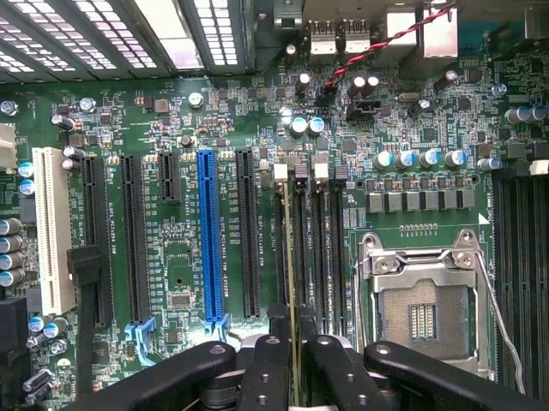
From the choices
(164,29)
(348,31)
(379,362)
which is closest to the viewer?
(379,362)

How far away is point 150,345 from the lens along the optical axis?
0.614ft

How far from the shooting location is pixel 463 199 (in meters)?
0.186

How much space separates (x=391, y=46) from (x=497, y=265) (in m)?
0.136

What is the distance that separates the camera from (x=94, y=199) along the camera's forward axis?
0.178 metres

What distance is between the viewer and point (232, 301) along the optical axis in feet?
0.618

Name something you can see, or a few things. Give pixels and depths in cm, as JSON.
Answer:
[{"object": "empty processor socket", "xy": [425, 317], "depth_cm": 19.0}]

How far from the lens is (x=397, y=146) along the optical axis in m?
0.190

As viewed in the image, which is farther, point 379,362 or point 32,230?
point 32,230

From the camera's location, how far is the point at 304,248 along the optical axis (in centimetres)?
18.7

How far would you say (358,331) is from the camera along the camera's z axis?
19.0cm

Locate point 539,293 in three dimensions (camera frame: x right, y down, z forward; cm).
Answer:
(15.3, 4.8, 19.2)

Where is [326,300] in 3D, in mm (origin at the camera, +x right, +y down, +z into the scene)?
(29, 51, 188)

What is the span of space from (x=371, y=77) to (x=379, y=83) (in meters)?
0.014

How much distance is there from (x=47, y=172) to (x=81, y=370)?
0.344 ft

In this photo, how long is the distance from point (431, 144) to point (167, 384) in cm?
17.7

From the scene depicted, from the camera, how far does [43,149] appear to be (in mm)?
170
